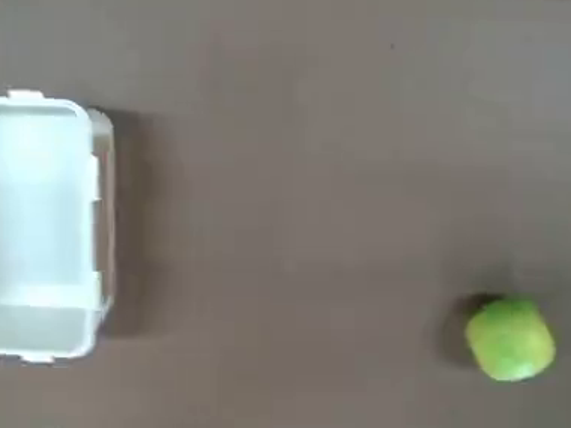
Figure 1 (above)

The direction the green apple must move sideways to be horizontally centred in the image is left.
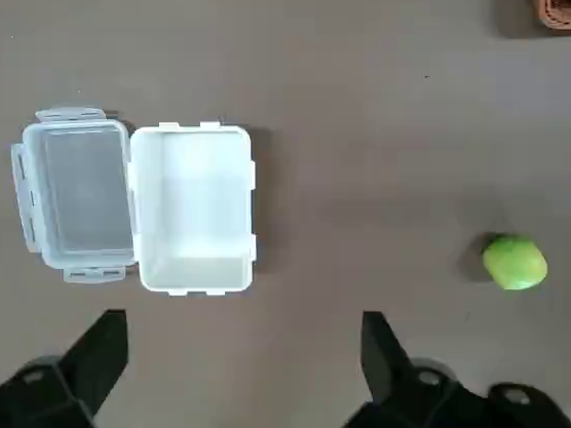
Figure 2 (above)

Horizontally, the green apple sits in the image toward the right.
